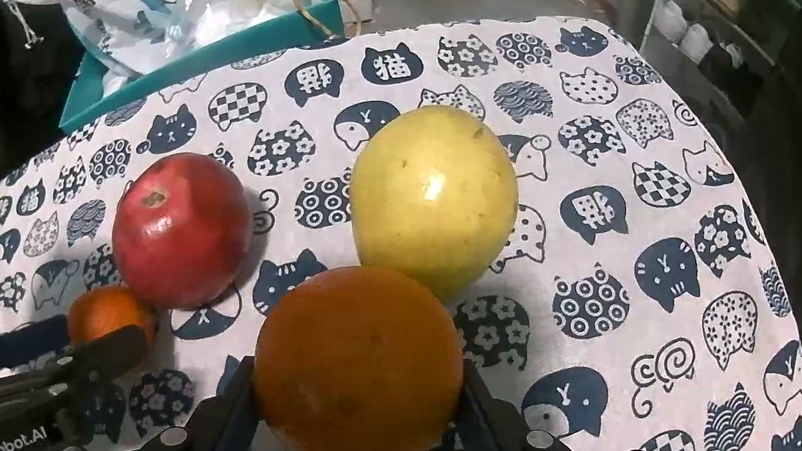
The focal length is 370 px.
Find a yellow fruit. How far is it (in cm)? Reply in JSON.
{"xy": [433, 191], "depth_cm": 12.2}
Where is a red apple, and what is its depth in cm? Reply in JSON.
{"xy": [183, 221], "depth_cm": 13.9}
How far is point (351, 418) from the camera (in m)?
0.08
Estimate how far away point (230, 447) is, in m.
0.08
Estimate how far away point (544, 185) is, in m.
0.18
